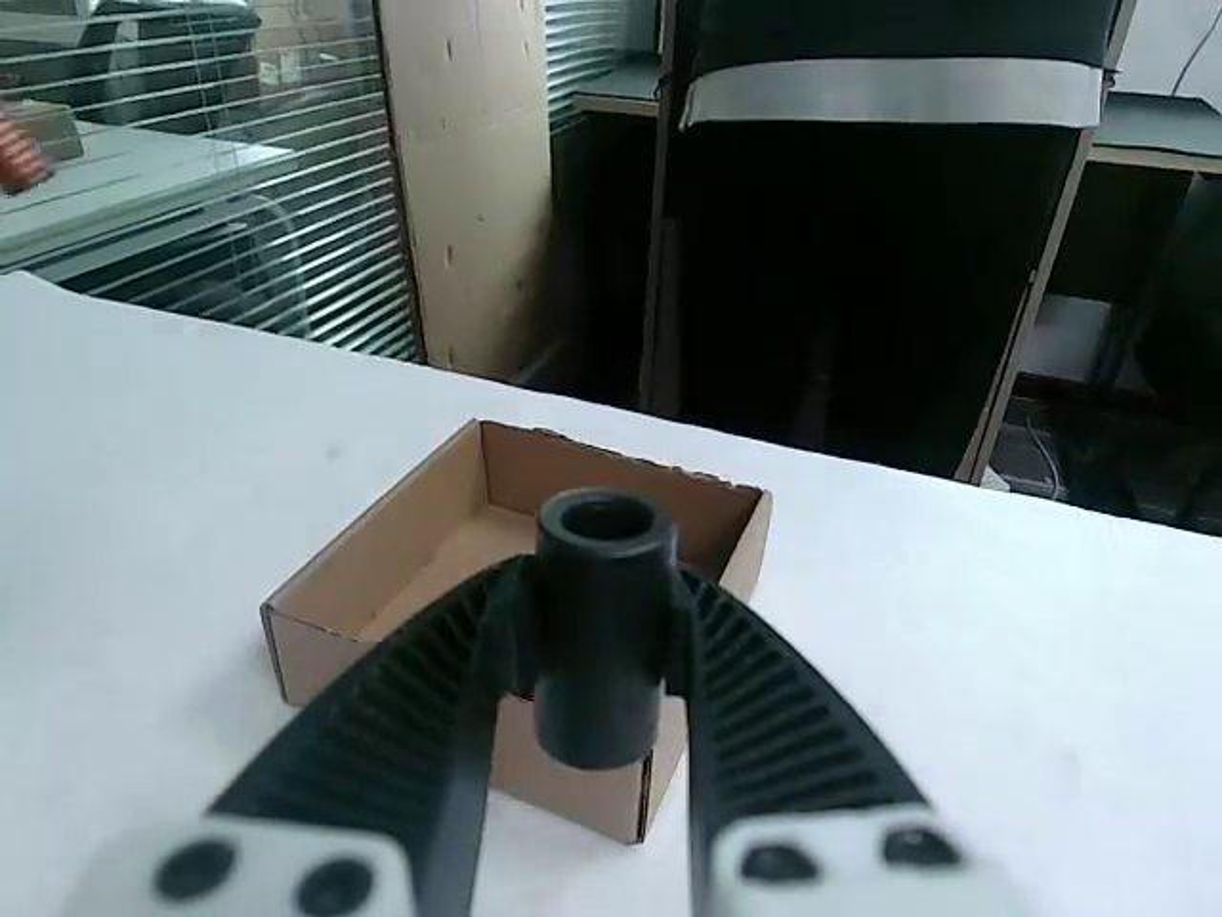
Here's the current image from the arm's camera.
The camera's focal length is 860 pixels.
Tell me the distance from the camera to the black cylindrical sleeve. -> 12.1 cm
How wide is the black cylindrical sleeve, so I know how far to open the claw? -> 2.0 cm
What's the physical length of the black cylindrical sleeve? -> 4.3 cm
